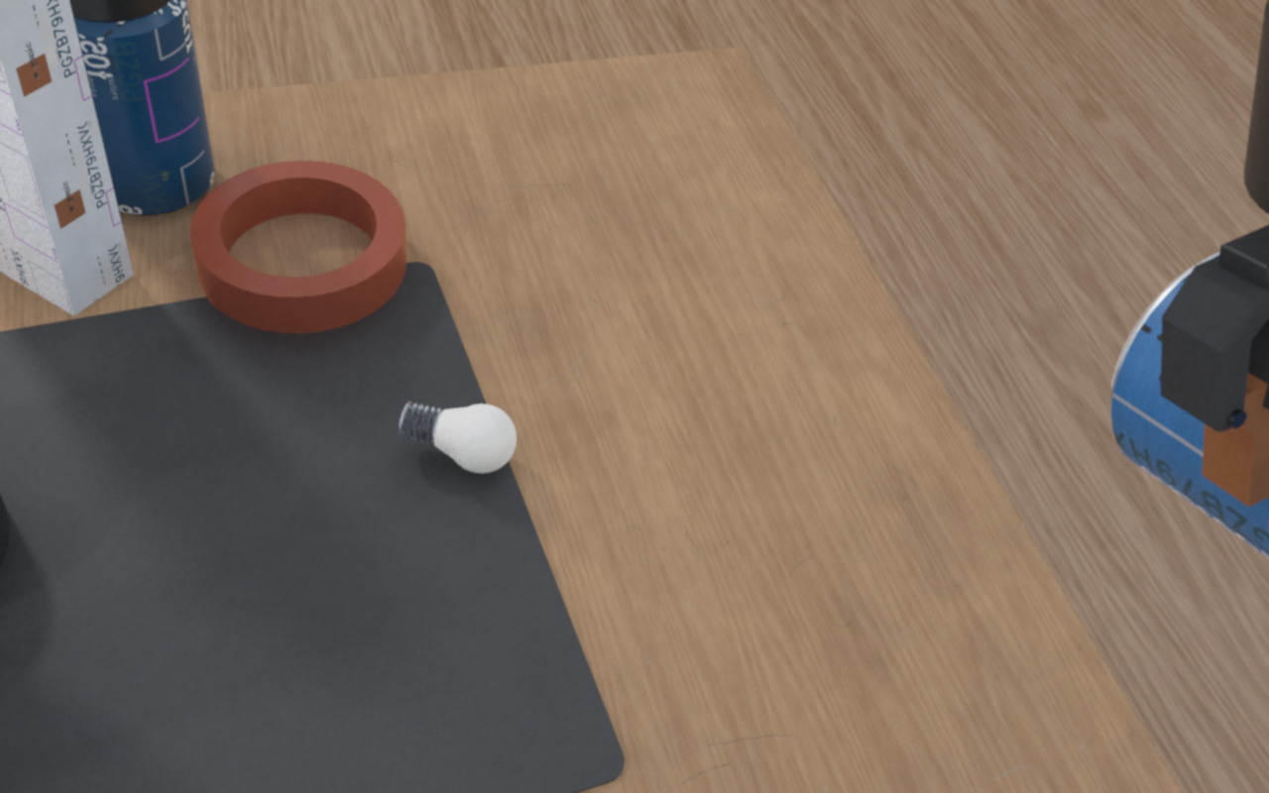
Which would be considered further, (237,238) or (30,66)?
(237,238)

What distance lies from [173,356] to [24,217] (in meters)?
0.090

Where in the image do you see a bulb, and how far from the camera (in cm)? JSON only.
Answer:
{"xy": [463, 433], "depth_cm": 59.6}

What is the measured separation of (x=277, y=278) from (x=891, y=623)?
32.7 cm

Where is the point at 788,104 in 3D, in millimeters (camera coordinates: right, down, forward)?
(251, -475, 2231)

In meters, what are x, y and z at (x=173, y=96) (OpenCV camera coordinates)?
(-0.224, -0.146, 0.667)

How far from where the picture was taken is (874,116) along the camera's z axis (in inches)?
87.81

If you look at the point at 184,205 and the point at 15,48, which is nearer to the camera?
the point at 15,48

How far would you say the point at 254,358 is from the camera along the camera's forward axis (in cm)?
65.0

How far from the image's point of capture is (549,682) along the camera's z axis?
0.546 meters

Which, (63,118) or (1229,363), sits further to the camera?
(63,118)

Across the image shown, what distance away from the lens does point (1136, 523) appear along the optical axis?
169.0 cm

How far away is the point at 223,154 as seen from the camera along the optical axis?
29.65 inches

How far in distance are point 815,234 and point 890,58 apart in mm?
1705

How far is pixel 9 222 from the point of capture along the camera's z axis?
0.637 meters

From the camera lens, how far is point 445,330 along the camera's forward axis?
26.56 inches

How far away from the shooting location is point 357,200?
707mm

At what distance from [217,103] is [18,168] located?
0.648 ft
